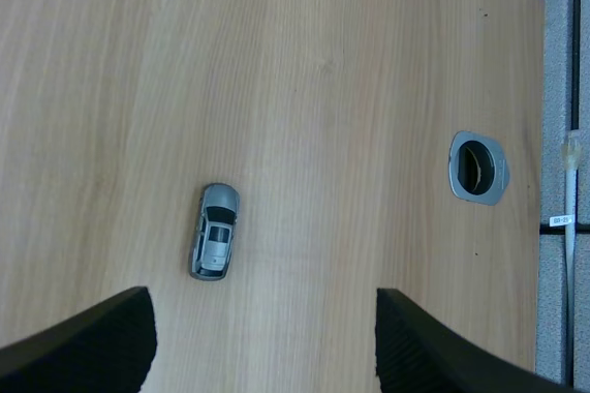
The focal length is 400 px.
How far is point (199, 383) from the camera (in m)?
0.282
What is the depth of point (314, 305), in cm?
32.4
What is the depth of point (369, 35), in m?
0.365
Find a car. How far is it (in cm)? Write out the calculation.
Position in the image: (210, 257)
Edge pixels: (205, 279), (224, 184)
Size in pixels = √((224 − 205)² + (279 − 184)²) = 97 px
Physical size ≈ 6.7 cm
Depth = focal length × physical size / size in pixels = 400 × 6.7 / 97 = 27.6 cm
